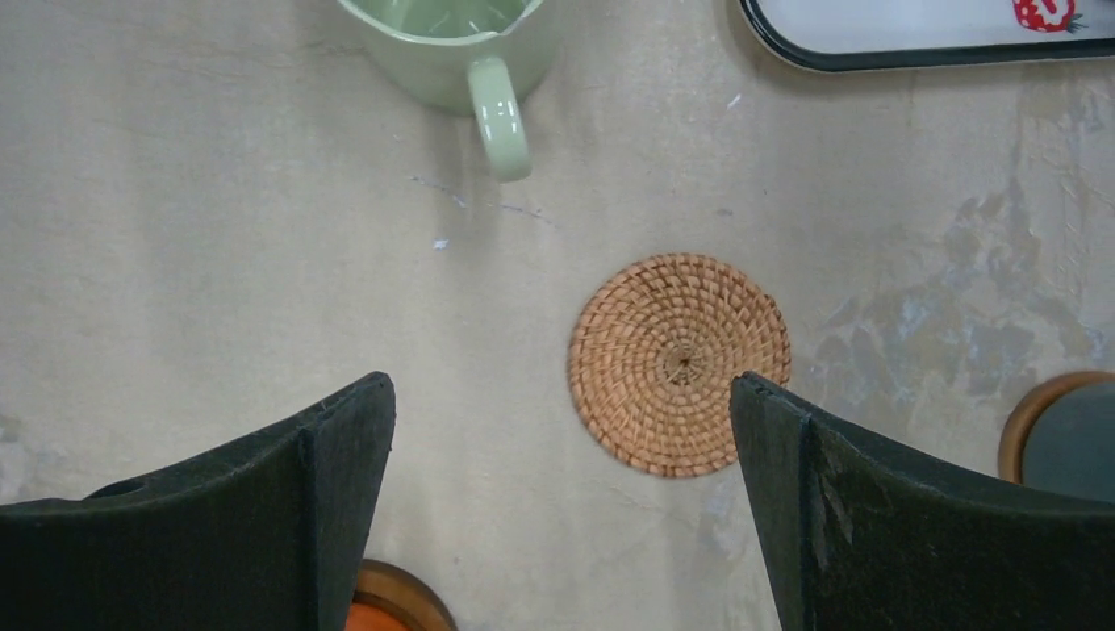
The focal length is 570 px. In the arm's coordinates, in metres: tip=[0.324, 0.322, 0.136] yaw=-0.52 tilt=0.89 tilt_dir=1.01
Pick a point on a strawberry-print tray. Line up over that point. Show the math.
Strawberry-print tray: at (834, 36)
Where the gripper would land: (551, 355)
Offset right in the image ≈ 0.135 m
Offset up in the image ≈ 0.151 m
Image right, in the arm's axes = (cos(yaw), sin(yaw)) = (cos(-0.52), sin(-0.52)) = (0.868, -0.497)
Image up, in the arm's axes = (-sin(yaw), cos(yaw)) = (0.497, 0.868)
Move = offset right × image right + offset up × image up = 0.135 × (0.868, -0.497) + 0.151 × (0.497, 0.868) = (0.192, 0.064) m
Goal = tip + move = (0.324, 0.322) + (0.192, 0.064) = (0.516, 0.386) m
Length of the move = √(0.192² + 0.064²) = 0.202 m
Lined up before the move (within 0.02 m)? 0.202 ≥ 0.02, so no
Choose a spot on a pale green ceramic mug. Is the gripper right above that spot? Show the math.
Pale green ceramic mug: at (466, 51)
Where the gripper would land: (551, 355)
Offset right in the image ≈ -0.030 m
Offset up in the image ≈ 0.104 m
Image right, in the arm's axes = (cos(yaw), sin(yaw)) = (cos(-0.52), sin(-0.52)) = (0.868, -0.497)
Image up, in the arm's axes = (-sin(yaw), cos(yaw)) = (0.497, 0.868)
Move = offset right × image right + offset up × image up = -0.030 × (0.868, -0.497) + 0.104 × (0.497, 0.868) = (0.026, 0.105) m
Goal = tip + move = (0.324, 0.322) + (0.026, 0.105) = (0.350, 0.427) m
Length of the move = √(0.026² + 0.105²) = 0.108 m
Lined up (within 0.02 m)? 0.108 ≥ 0.02, so no
